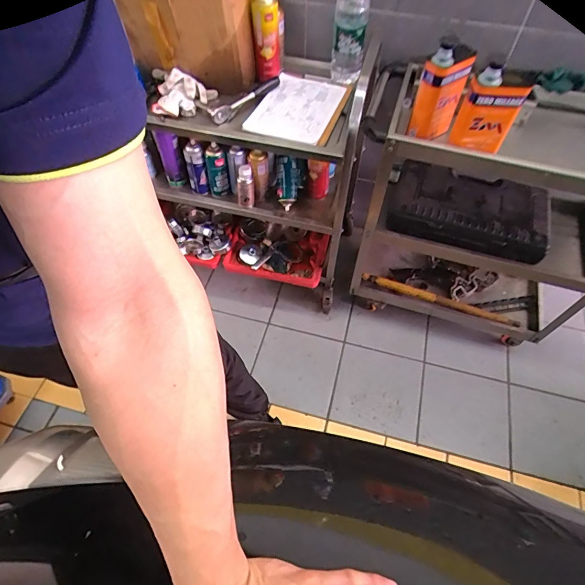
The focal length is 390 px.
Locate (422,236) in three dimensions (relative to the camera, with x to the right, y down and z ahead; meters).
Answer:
(0.404, -0.175, 1.222)

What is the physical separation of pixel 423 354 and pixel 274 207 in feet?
2.601

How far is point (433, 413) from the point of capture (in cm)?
145.4

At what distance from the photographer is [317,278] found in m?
1.453

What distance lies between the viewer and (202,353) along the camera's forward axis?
0.255m

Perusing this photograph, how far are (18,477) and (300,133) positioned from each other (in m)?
0.949

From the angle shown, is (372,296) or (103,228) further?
(372,296)

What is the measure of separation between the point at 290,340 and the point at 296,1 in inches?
44.12

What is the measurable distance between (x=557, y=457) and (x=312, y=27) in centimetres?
160.8

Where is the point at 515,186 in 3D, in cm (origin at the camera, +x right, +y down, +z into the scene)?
(73.9, -35.1, 130.3)

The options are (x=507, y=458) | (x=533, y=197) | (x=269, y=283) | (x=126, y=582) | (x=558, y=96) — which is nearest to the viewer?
(x=126, y=582)

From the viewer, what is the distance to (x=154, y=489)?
26.8 cm

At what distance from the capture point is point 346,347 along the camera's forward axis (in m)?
1.529

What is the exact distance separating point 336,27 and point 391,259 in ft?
2.861

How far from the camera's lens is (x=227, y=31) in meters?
1.008

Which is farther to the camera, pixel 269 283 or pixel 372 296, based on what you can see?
pixel 269 283

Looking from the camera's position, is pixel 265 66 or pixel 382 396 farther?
pixel 382 396

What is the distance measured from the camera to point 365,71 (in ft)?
3.199

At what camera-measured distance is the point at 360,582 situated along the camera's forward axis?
1.156 ft

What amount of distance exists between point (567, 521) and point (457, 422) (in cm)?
98.2

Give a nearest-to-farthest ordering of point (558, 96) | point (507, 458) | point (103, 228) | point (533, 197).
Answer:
point (103, 228) → point (558, 96) → point (533, 197) → point (507, 458)

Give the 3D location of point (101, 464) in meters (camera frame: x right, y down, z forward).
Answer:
(-0.251, 0.226, 0.516)

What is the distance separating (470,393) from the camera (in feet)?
4.745
